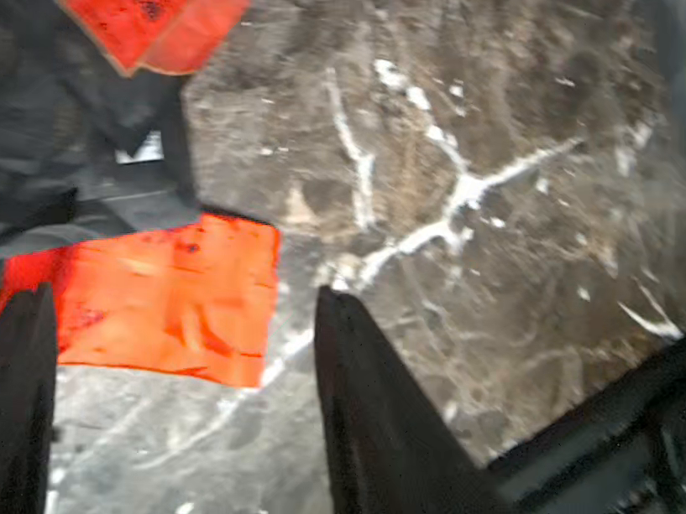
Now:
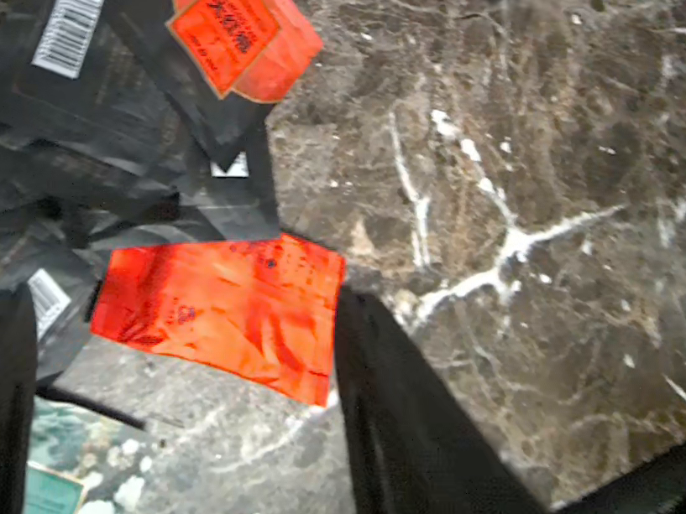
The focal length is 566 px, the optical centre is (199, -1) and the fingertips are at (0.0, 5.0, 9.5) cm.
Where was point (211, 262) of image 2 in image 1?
[120, 257]
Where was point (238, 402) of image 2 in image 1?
[164, 394]
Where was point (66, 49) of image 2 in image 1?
out of view
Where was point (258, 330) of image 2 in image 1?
[179, 321]
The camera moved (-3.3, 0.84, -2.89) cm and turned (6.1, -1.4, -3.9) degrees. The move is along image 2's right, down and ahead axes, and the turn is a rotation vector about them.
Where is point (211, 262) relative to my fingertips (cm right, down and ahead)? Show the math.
Match in image 1: (120, 257)
Lens distortion: small
Corrected for the turn = (120, 257) rotated by (-6.1, 1.4, 3.9) degrees = (110, 327)
Parallax in x = 110 - 211 = -101 px
Pixels from centre = 110 - 199 = -89 px
Depth = (focal length * move right - pixels from centre * move ahead) / parallax = (566 * (-3.3) - (-89) * (-2.89)) / (-101) = (-1867.8 - 257.21) / (-101) = -2125.01 / (-101) = 21.0 cm
Right of the camera: about 0.5 cm
Down from the camera: about 9.2 cm
Offset = (right, down, depth) - fingertips = (0.5, 9.2, 21.0) - (0.0, 5.0, 9.5) = (0.5, 4.2, 11.5) cm
Between the fingers? no
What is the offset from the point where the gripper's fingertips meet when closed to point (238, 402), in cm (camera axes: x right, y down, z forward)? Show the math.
Match in image 1: (164, 394)
Lens distortion: small
Corrected for the turn = (164, 394) rotated by (-6.1, 1.4, 3.9) degrees = (144, 487)
Parallax in x = 144 - 238 = -94 px
Pixels from centre = 144 - 199 = -55 px
Depth = (focal length * move right - pixels from centre * move ahead) / parallax = (566 * (-3.3) - (-55) * (-2.89)) / (-94) = (-1867.8 - 158.95) / (-94) = -2026.75 / (-94) = 21.6 cm
Right of the camera: about 1.5 cm
Down from the camera: about 14.5 cm
Offset = (right, down, depth) - fingertips = (1.5, 14.5, 21.6) - (0.0, 5.0, 9.5) = (1.5, 9.5, 12.1) cm
Between the fingers? no
